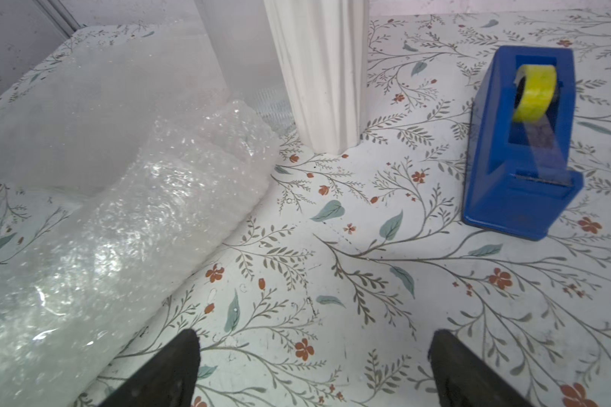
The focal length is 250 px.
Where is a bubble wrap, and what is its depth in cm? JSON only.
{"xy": [52, 316], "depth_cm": 16.8}
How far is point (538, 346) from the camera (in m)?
0.177
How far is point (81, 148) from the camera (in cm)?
36.2
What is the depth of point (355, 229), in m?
0.241
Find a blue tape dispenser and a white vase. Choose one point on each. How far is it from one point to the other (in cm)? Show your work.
Blue tape dispenser: pixel (521, 186), depth ≈ 17.5 cm
White vase: pixel (317, 11), depth ≈ 17.1 cm
Gap across the image ≈ 17.9 cm
Depth gap = 17.5 - 17.1 = 0.4 cm
Distance = √(gap across the image² + depth gap²) = √(17.9² + 0.4²) = 17.9 cm
